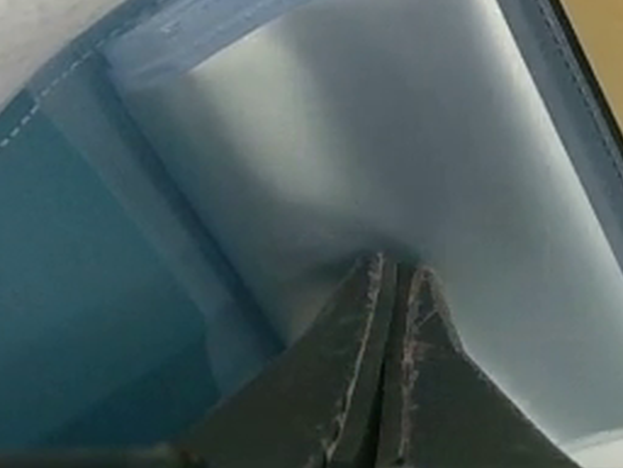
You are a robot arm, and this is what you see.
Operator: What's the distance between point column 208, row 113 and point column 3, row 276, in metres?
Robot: ~0.035 m
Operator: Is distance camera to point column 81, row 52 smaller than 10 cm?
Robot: No.
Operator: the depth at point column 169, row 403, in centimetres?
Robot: Close to 14.6 cm.
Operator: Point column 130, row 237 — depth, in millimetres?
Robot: It's roughly 141 mm from the lens.
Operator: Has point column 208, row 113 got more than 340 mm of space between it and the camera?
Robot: No.
